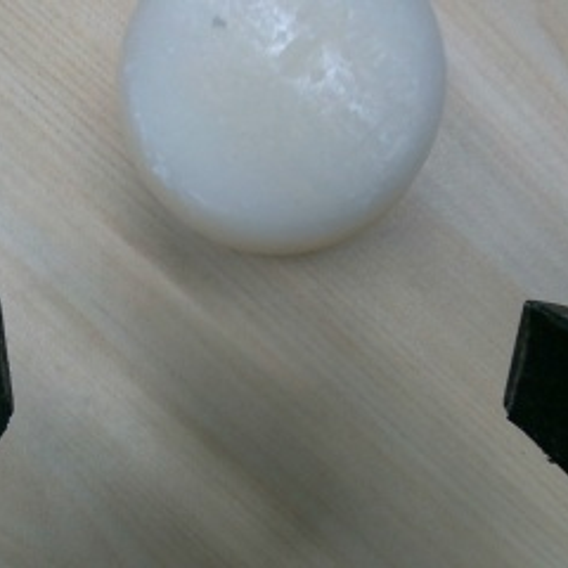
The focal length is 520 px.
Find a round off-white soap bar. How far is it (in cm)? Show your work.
Location: (285, 88)
Edge pixels: (128, 126), (436, 126)
Size in pixels = 436 − 128 = 308 px
Physical size ≈ 5.8 cm
Depth = focal length × physical size / size in pixels = 520 × 5.8 / 308 = 9.8 cm
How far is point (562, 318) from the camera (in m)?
0.078
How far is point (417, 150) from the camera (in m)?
0.097
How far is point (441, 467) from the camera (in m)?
0.138
